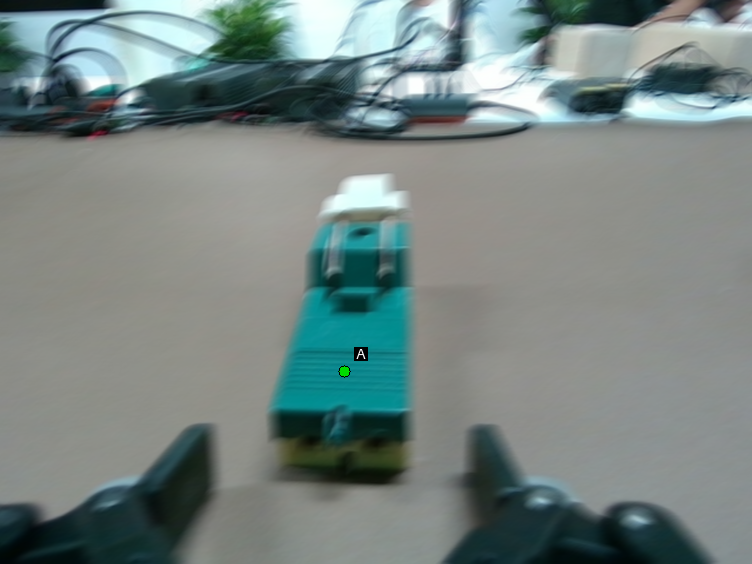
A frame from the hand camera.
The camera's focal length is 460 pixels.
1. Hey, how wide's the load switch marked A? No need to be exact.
4 cm
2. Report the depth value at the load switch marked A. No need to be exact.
16 cm
